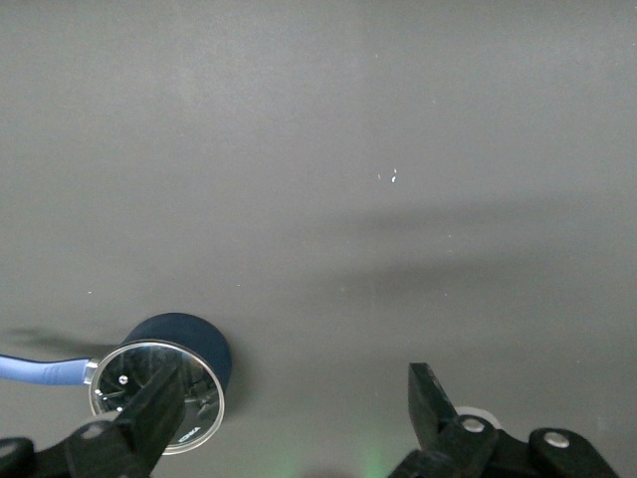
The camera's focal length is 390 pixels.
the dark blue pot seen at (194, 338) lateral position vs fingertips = 16 cm to the left.
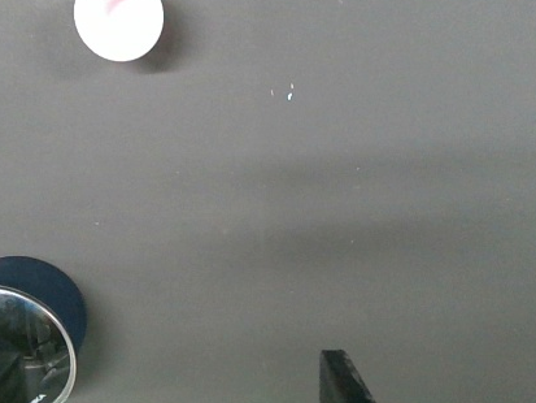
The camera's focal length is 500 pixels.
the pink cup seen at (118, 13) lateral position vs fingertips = 7 cm to the left.
